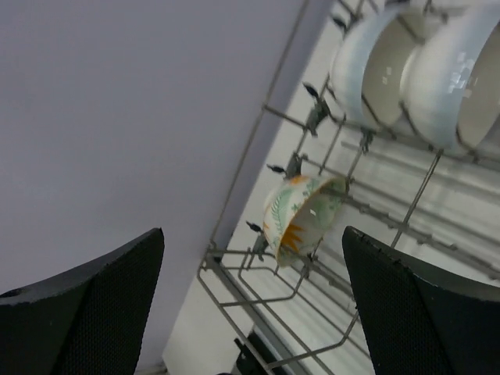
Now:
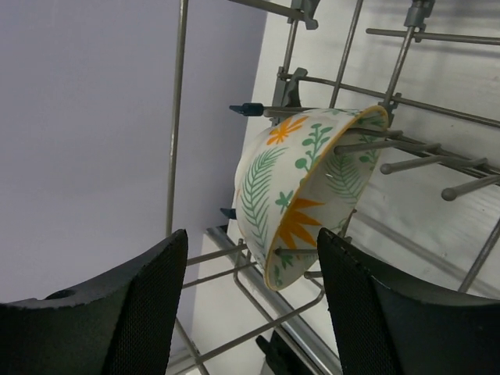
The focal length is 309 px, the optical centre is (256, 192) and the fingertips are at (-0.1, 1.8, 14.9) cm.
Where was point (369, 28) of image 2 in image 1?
[343, 141]
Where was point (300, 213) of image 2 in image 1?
[291, 233]
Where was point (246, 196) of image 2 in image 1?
[275, 206]
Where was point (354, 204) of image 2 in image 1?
[322, 234]
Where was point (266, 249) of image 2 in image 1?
[280, 236]
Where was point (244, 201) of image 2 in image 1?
[273, 208]
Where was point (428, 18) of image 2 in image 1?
[370, 144]
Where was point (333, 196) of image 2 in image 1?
[312, 227]
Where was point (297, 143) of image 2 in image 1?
[303, 185]
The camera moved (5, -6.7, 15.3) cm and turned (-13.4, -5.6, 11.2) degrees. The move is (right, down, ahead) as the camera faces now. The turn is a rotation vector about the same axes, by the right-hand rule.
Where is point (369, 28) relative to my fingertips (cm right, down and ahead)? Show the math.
Match in image 1: (343, 141)
Lens distortion: small, but the parallax is too slight for a reliable depth
Estimated depth ≈ 21.5 cm
Right of the camera ≈ 8.0 cm
Down from the camera ≈ -11.6 cm
From the fingertips = (right, down, depth) - fingertips = (8.0, -11.6, 21.5) - (-0.1, 1.8, 14.9) = (8.1, -13.4, 6.6) cm
Between the fingers? no
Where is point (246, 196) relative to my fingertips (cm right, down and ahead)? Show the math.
Match in image 1: (275, 206)
Lens distortion: small
Without the rotation = (275, 206) rotated by (13.4, 5.6, -11.2) degrees = (301, 126)
Disparity in y = 126 - 196 = -70 px
Pixels from centre = 126 - 192 = -66 px
Depth = (focal length · move down - pixels from centre · move ahead) / disparity = (309 · (-6.7) - (-66) · 15.3) / (-70) = (-2070.3 - (-1009.8)) / (-70) = -1060.5 / (-70) = 15.2 cm
Right of the camera = (x - centre x) · depth / focal length = (246 - 256) · 15.2 / 309 = -0.5 cm
Down from the camera = (y - centre y) · depth / focal length = (196 - 192) · 15.2 / 309 = 0.2 cm
From the fingertips = (right, down, depth) - fingertips = (-0.5, 0.2, 15.2) - (-0.1, 1.8, 14.9) = (-0.4, -1.6, 0.3) cm
Between the fingers? maybe
